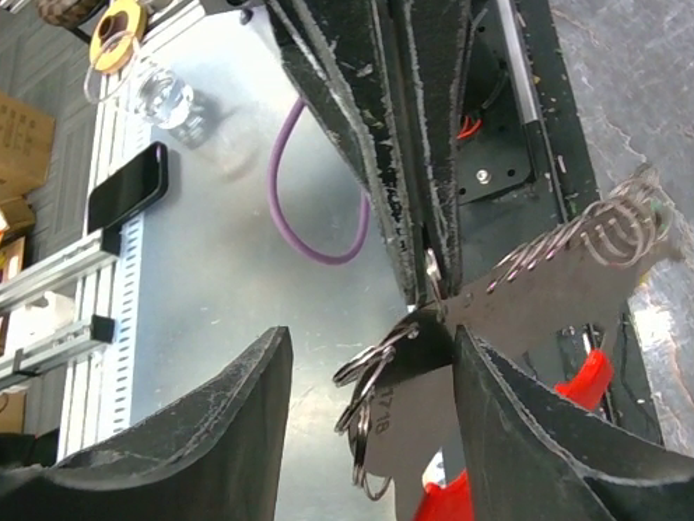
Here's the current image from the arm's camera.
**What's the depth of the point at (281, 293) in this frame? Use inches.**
roughly 21.8 in

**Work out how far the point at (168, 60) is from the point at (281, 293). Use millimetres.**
roughly 421 mm

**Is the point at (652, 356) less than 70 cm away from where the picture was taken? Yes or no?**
yes

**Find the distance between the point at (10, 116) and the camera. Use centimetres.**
roughly 276.9 cm

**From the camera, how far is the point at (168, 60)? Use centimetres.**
roughly 80.4 cm

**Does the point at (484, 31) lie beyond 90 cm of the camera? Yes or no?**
no

